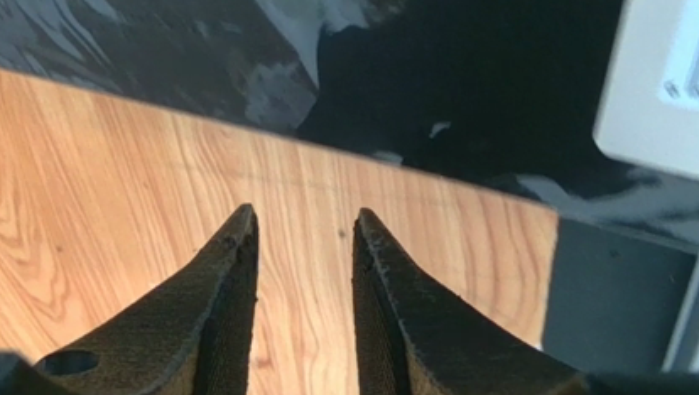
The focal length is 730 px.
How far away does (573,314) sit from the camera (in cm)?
19.9

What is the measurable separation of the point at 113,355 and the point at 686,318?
0.158 m

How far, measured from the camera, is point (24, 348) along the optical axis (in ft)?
0.946

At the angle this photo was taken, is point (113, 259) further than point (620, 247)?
Yes

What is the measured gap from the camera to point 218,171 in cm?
19.1

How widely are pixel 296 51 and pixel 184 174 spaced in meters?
0.091

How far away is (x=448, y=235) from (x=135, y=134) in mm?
85

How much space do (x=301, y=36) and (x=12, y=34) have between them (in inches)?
2.37

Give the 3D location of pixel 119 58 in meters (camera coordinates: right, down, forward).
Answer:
(-0.042, -0.025, 0.128)

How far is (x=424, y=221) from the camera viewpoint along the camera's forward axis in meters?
0.187

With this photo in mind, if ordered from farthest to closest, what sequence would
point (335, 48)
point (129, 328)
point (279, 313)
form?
point (279, 313), point (335, 48), point (129, 328)

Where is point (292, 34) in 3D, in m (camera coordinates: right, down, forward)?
(-0.009, -0.025, 0.111)

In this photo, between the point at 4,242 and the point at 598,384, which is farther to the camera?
the point at 4,242

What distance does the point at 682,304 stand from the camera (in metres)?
0.186

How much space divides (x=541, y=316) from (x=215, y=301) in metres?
0.130

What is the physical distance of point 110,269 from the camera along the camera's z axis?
23.5 centimetres

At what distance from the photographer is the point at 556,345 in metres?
0.210

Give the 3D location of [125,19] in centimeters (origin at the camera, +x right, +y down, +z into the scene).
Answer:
(-3.8, -3.1, 12.1)

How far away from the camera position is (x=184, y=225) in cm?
21.0

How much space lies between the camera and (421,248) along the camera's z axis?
0.195 meters

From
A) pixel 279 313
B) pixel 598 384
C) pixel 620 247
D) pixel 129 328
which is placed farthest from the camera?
pixel 279 313

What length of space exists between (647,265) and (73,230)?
16.4 centimetres
